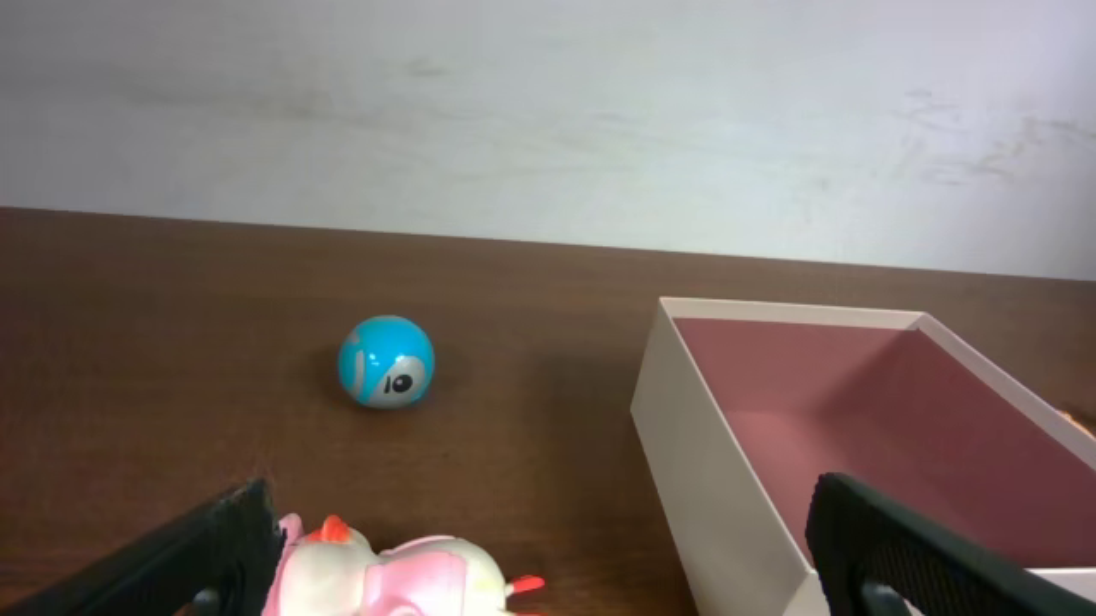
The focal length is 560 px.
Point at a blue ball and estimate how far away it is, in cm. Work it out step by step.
Position in the image: (386, 363)
Edge pixels: (338, 361), (434, 361)
Size in pixels = 434 − 338 = 96 px
True size ≈ 5.8 cm
Distance from the camera = focal length × true size ÷ size in pixels = 560 × 5.8 ÷ 96 = 33.8 cm
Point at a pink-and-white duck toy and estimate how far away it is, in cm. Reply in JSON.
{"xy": [403, 574], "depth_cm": 21.1}
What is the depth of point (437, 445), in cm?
34.1
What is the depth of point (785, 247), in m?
0.674
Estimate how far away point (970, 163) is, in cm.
64.7
